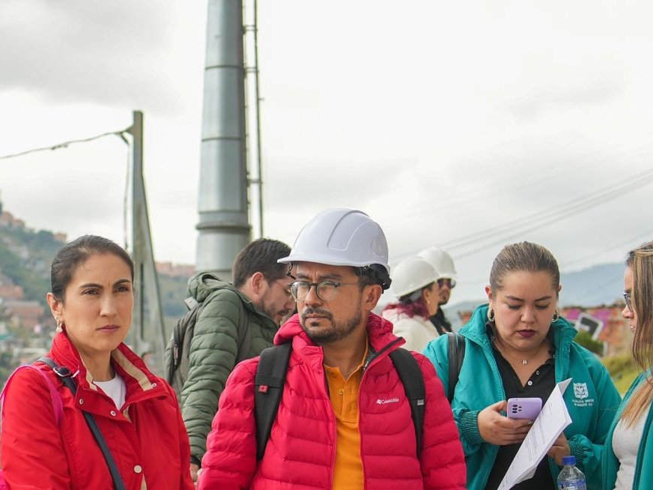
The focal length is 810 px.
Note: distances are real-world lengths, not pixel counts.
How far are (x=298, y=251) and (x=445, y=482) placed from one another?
0.98 metres

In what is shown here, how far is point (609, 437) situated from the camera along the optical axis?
3.32 meters

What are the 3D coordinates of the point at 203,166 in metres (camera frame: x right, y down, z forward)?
(-1.11, -0.70, 7.36)

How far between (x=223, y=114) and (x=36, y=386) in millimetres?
4997

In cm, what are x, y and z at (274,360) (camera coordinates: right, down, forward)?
(-18, 41, 289)

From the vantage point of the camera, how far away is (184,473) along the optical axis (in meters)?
3.04

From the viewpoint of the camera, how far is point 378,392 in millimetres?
2892

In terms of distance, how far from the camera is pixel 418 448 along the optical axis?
115 inches

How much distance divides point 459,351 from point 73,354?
1.75 metres

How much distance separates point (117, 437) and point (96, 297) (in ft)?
1.59

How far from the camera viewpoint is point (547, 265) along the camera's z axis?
362 cm

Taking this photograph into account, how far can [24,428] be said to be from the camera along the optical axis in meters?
2.55

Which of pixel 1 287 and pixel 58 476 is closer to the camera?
pixel 58 476

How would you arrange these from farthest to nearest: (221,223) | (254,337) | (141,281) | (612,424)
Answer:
(141,281) → (221,223) → (254,337) → (612,424)

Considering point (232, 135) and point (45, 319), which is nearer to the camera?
point (232, 135)

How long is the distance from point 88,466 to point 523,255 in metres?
2.03

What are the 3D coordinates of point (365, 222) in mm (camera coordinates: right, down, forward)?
(146, -86, 3067)

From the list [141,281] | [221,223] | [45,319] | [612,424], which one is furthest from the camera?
[45,319]

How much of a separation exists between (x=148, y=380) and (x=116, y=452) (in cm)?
33

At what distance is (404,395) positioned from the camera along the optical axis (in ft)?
9.59

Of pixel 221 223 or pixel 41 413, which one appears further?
pixel 221 223

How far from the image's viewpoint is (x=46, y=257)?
12158 millimetres

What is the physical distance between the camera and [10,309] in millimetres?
11422
